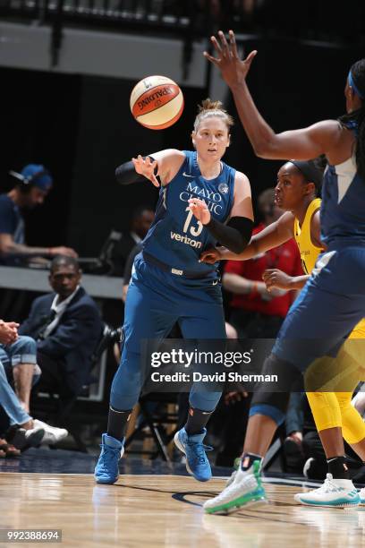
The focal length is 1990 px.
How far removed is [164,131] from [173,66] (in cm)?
404

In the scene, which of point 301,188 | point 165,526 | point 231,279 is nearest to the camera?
point 165,526

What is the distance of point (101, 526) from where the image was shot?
7.58 m

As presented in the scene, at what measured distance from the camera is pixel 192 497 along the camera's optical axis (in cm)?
984

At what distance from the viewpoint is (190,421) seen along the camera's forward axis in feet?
35.6

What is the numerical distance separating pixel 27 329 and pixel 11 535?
941 centimetres

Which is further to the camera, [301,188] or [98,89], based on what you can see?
[98,89]

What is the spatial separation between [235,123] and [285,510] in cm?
1240

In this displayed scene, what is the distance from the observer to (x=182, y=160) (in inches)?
412

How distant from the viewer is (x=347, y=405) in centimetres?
1026

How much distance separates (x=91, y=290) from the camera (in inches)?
770

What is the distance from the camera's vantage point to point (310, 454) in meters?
13.6

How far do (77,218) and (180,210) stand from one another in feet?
54.1

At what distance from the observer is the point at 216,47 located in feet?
25.7

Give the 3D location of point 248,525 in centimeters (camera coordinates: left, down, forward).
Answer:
(-27, 101, 802)

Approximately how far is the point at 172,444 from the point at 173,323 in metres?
5.54

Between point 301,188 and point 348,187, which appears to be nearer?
point 348,187

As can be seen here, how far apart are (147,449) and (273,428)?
31.0ft

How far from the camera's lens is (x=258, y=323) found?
1603 cm

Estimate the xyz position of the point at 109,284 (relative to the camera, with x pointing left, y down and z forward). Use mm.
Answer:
(719, 102, 19609)

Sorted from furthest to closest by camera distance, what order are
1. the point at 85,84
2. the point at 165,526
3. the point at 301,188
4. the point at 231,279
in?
the point at 85,84 → the point at 231,279 → the point at 301,188 → the point at 165,526

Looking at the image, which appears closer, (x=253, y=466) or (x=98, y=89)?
(x=253, y=466)

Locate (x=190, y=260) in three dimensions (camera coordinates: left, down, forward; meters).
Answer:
(-0.04, -0.07, 10.43)
